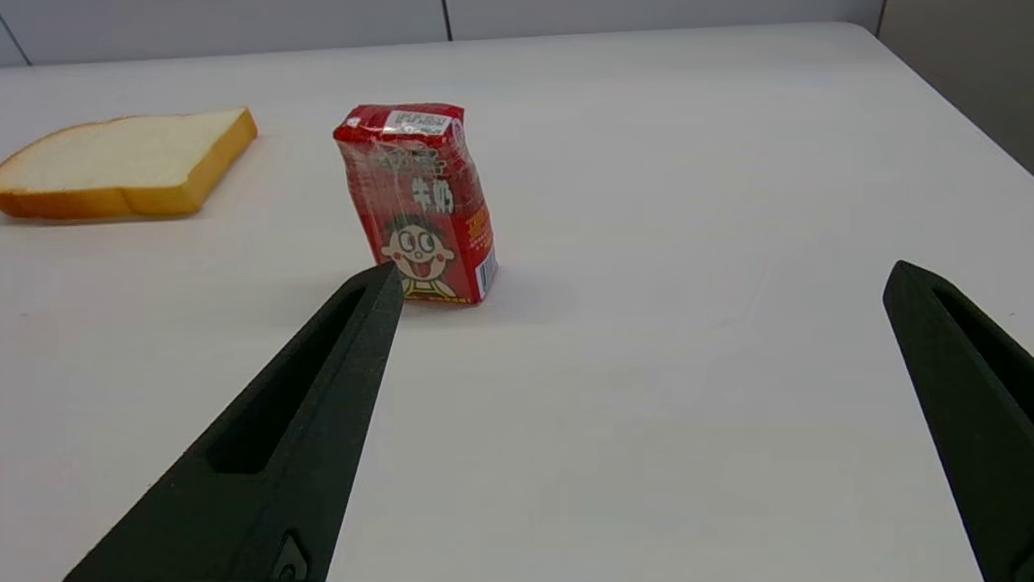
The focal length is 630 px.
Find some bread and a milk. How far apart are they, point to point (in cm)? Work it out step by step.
Bread: pixel (122, 162), depth ≈ 38.2 cm
Milk: pixel (416, 201), depth ≈ 25.5 cm
Difference across the image ≈ 21.9 cm
Depth difference = 38.2 - 25.5 = 12.7 cm
Total distance = √(difference across the image² + depth difference²) = √(21.9² + 12.7²) = 25.3 cm
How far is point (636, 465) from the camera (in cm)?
21.6
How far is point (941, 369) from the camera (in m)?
0.104
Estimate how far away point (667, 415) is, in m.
0.232
